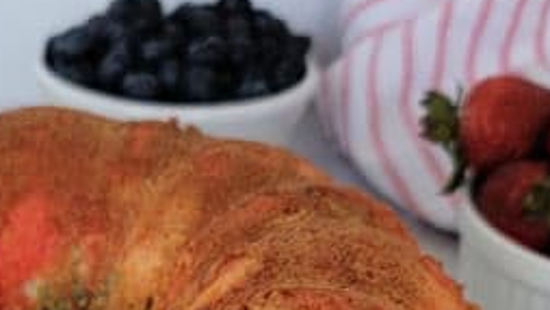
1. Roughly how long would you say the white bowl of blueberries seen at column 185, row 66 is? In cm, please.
close to 10.5 cm
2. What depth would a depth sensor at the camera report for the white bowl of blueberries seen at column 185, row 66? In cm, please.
It's 70.7 cm away.
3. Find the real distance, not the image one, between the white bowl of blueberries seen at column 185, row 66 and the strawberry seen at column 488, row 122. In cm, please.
Roughly 12.0 cm in a straight line.
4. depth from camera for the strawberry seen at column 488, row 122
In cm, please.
It's 65.2 cm away.
